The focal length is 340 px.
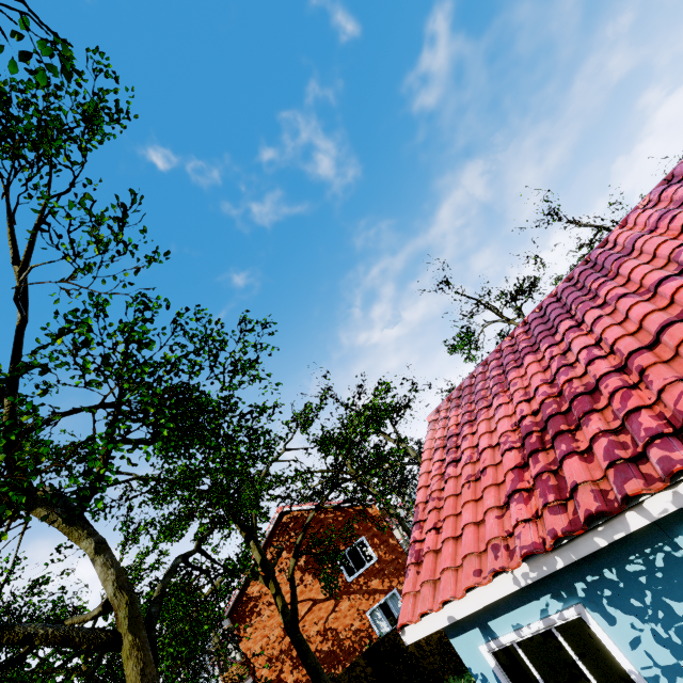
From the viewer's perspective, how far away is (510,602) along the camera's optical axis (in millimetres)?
5227

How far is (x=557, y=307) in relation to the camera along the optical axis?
8.03m

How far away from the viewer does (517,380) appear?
7.49m

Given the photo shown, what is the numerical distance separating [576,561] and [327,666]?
19.1m

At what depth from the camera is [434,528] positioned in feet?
22.1

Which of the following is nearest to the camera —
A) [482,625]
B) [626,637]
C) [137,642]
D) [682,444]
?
[682,444]

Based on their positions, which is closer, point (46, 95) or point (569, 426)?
point (569, 426)

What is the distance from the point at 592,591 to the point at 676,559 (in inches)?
43.5

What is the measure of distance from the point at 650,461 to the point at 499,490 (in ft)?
8.00

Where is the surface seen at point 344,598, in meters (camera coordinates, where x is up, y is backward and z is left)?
(-14.09, -18.75, -0.15)

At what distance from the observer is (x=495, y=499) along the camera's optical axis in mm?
5637

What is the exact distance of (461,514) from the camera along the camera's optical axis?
251 inches

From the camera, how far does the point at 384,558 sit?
19391mm

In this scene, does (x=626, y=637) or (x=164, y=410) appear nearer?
(x=626, y=637)

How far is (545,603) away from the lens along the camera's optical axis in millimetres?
4898

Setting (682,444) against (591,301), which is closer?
(682,444)

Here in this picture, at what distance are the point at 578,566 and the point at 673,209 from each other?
6446mm

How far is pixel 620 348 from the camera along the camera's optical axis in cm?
522

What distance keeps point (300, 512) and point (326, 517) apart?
5.36 feet

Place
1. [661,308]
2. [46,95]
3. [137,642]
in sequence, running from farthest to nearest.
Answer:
1. [46,95]
2. [137,642]
3. [661,308]

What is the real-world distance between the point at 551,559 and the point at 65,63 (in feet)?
31.8

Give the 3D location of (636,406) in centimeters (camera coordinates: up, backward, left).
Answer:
(-81, -430, -372)

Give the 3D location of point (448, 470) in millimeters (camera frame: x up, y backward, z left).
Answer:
(-2876, -7637, -2398)
